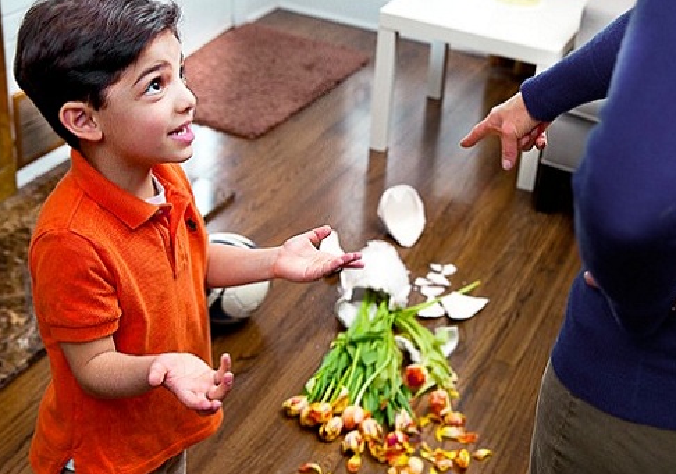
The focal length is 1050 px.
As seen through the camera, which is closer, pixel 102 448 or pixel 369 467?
pixel 102 448

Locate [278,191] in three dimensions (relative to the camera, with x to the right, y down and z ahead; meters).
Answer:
(-0.17, -0.13, 2.99)

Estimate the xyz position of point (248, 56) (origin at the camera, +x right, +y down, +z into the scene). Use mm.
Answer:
(-327, -658, 3817)

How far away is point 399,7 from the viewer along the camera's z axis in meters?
3.06

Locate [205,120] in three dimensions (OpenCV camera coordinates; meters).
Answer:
(-0.42, -0.37, 3.34)

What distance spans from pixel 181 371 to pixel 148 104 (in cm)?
30

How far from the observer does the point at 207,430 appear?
4.69 ft

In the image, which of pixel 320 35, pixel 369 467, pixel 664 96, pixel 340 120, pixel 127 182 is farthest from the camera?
pixel 320 35

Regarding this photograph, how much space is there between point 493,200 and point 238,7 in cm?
156

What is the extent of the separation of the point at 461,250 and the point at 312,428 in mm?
841

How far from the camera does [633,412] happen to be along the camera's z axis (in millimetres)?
1013

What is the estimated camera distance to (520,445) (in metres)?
2.12

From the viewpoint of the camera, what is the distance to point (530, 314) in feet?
8.33

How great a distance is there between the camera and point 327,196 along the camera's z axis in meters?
2.99

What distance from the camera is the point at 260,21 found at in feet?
13.8

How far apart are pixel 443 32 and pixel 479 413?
124 centimetres

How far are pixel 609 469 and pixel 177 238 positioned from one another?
571 millimetres

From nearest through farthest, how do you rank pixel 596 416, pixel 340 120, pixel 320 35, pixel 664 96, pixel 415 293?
pixel 664 96 → pixel 596 416 → pixel 415 293 → pixel 340 120 → pixel 320 35

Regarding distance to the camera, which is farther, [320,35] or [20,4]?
[320,35]

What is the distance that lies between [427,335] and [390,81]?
106cm

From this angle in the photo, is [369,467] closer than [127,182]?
No

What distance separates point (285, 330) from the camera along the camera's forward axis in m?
2.41

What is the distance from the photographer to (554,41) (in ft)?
9.64
